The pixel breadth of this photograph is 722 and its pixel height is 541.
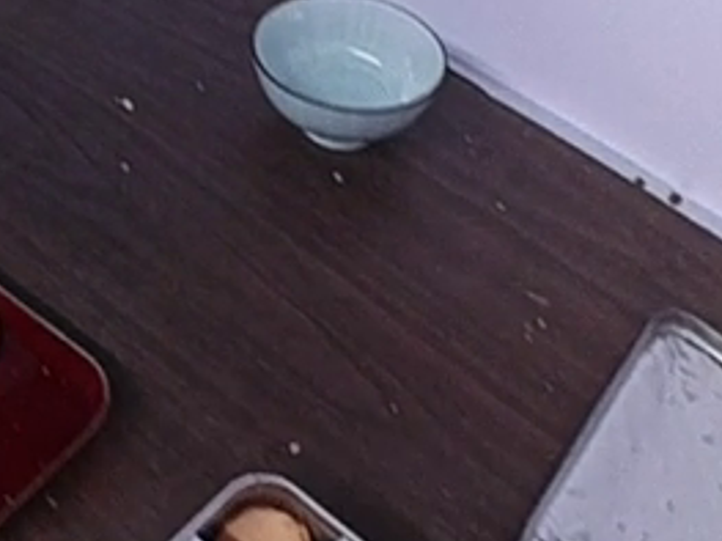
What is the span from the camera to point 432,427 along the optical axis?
1.452ft

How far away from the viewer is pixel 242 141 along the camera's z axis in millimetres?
547

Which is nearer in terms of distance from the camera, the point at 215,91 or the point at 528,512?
the point at 528,512

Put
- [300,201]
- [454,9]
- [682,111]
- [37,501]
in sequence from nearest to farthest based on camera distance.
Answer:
[37,501], [300,201], [682,111], [454,9]

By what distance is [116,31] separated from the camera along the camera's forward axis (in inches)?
23.71

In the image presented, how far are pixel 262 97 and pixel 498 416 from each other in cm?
25.3

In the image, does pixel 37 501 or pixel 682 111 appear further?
pixel 682 111

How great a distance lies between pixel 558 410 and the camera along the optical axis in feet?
1.512

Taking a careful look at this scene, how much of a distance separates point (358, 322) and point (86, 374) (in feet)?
0.464

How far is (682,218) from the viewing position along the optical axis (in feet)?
1.859

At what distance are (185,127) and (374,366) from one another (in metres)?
0.195

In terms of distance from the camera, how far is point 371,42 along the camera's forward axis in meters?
0.562

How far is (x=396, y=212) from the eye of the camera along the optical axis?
1.735ft

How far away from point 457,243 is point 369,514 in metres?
0.175

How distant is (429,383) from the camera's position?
1.507 feet

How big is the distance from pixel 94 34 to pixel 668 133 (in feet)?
1.261

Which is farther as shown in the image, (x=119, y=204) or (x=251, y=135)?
(x=251, y=135)

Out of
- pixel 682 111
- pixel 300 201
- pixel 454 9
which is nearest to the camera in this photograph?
pixel 300 201

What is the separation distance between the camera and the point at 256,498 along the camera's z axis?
359 millimetres

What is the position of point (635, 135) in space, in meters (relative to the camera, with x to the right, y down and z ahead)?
(0.183, -0.088, 0.598)

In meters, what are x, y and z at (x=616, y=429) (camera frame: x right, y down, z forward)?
(0.129, 0.078, 0.454)

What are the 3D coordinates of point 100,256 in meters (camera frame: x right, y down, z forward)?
(-0.137, -0.007, 0.477)

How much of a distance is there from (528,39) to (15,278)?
0.364m
